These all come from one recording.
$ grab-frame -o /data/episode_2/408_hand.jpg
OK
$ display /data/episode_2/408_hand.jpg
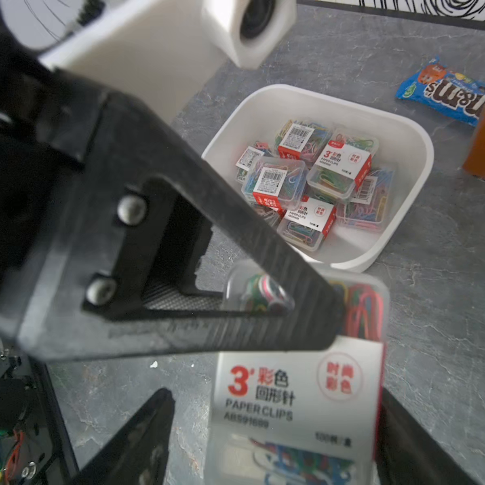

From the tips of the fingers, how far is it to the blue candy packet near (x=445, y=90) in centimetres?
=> 35.8 cm.
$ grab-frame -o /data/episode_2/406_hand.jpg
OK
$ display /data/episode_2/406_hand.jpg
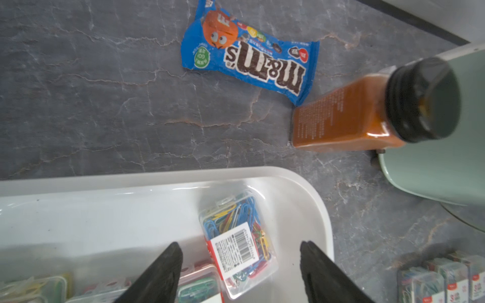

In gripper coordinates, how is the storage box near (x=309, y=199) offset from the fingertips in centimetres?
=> Right 4.9 cm, up 0.6 cm and forward 3.1 cm.
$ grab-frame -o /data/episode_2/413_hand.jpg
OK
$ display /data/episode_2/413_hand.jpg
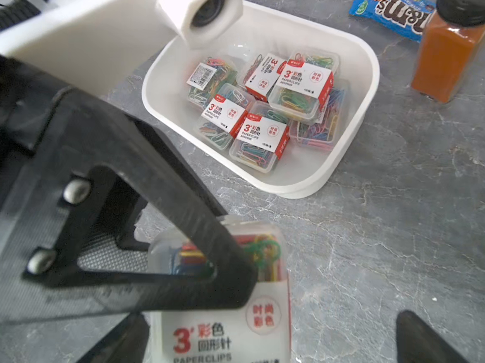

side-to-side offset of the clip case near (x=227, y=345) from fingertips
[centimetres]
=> Left 1.7 cm.
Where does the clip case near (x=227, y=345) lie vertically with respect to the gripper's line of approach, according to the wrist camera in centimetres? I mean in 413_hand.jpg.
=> Down 1.2 cm.
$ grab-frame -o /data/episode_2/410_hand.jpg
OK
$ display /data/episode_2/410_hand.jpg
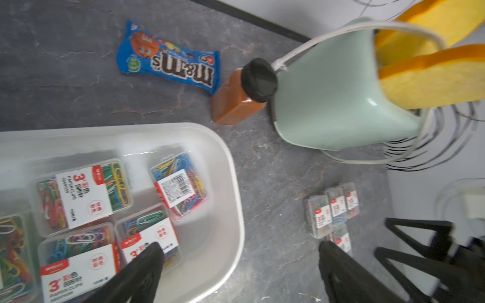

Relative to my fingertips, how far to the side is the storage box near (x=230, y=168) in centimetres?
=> Left 1.2 cm.
